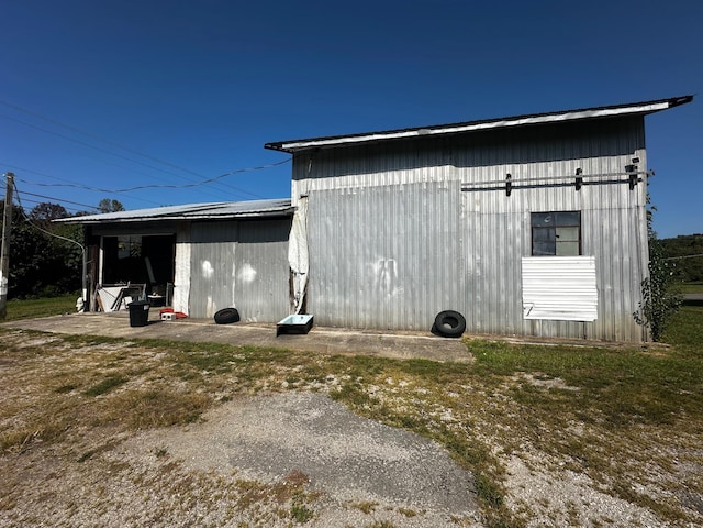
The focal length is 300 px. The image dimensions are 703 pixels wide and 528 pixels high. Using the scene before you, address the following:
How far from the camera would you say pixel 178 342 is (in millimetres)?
7375

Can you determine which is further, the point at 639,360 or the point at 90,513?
the point at 639,360

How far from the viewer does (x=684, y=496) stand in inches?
94.0

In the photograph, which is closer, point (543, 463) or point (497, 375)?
point (543, 463)

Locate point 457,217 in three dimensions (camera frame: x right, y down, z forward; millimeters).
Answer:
(3005, -1323, 8492)

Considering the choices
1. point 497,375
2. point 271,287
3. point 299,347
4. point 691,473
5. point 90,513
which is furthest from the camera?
point 271,287

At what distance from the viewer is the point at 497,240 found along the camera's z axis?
8.29m

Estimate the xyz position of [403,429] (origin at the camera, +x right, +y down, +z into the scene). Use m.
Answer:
(0.59, 1.88, 3.40)

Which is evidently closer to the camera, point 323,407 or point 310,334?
point 323,407

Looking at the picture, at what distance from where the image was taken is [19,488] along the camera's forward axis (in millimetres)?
2502

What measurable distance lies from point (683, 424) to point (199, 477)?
529 cm

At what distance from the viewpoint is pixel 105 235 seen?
12.4 metres

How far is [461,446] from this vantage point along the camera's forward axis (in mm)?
3064

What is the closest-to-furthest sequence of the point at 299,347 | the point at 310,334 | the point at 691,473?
1. the point at 691,473
2. the point at 299,347
3. the point at 310,334

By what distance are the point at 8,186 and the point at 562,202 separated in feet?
65.0

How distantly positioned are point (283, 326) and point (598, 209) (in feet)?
28.7

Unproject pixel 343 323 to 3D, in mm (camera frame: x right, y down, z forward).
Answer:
(-256, 1859, 9305)

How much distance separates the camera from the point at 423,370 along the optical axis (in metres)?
5.40

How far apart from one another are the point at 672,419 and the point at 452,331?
4.42 m

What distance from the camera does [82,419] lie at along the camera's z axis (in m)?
3.64

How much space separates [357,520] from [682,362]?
7280mm

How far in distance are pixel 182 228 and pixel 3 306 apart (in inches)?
284

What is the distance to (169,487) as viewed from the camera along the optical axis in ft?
8.18
